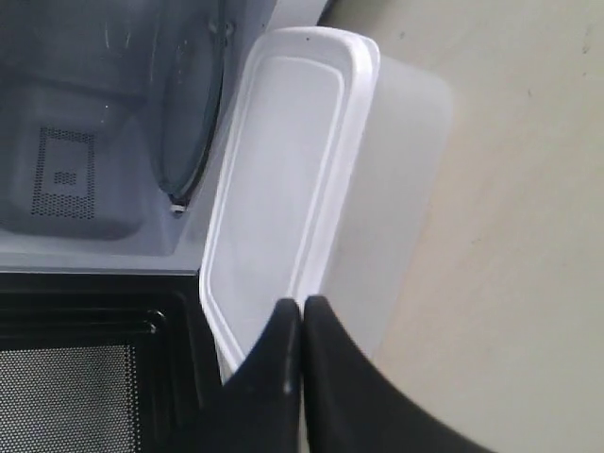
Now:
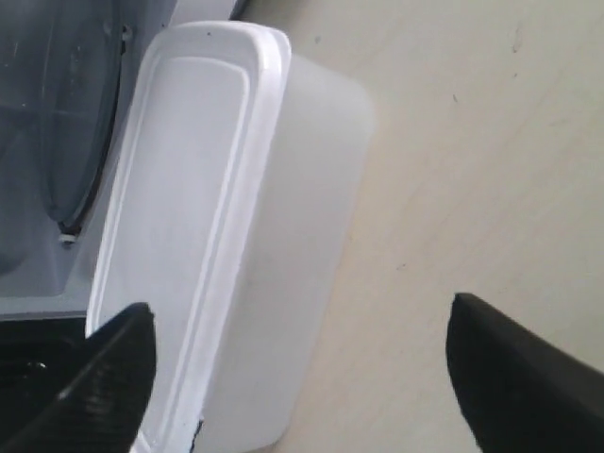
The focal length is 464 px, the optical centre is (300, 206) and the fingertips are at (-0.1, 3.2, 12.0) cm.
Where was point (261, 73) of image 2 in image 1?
[355, 76]
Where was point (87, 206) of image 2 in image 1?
[195, 180]
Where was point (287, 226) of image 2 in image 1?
[374, 203]
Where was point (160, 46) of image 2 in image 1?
[262, 47]
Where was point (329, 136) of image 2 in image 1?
[412, 126]
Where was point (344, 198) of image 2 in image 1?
[425, 180]
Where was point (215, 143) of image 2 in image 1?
[313, 133]
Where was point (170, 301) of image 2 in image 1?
[273, 265]
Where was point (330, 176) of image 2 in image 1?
[413, 160]
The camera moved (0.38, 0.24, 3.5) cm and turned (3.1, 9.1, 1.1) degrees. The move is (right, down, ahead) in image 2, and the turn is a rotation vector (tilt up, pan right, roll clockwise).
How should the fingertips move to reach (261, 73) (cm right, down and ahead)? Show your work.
Same point in image 1: (355, 76)
Lens distortion: small
Corrected for the turn = (355, 76) rotated by (-3.1, -9.1, -1.1) degrees = (279, 103)
Disparity in y = 103 - 73 = 30 px
Pixels from centre = 103 - 206 = -103 px
Depth = (focal length · move down - pixels from centre · move ahead) / disparity = (464 · 0.24 - (-103) · 3.5) / 30 = (111.36 - (-360.5)) / 30 = 471.86 / 30 = 15.7 cm
Right of the camera = (x - centre x) · depth / focal length = (261 - 300) · 15.7 / 464 = -1.3 cm
Down from the camera = (y - centre y) · depth / focal length = (73 - 206) · 15.7 / 464 = -4.5 cm
From the fingertips = (right, down, depth) - fingertips = (-1.3, -4.5, 15.7) - (-0.1, 3.2, 12.0) = (-1.2, -7.7, 3.7) cm
Is that point where the fingertips would close? no
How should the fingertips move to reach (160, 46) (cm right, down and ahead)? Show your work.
Same point in image 1: (262, 47)
Lens distortion: small
Corrected for the turn = (262, 47) rotated by (-3.1, -9.1, -1.1) degrees = (185, 72)
Disparity in y = 72 - 46 = 26 px
Pixels from centre = 72 - 206 = -134 px
Depth = (focal length · move down - pixels from centre · move ahead) / disparity = (464 · 0.24 - (-134) · 3.5) / 26 = (111.36 - (-469)) / 26 = 580.36 / 26 = 22.3 cm
Right of the camera ≈ -6.6 cm
Down from the camera ≈ -7.6 cm
From the fingertips = (right, down, depth) - fingertips = (-6.6, -7.6, 22.3) - (-0.1, 3.2, 12.0) = (-6.5, -10.8, 10.3) cm
Is that point where the fingertips would close? no
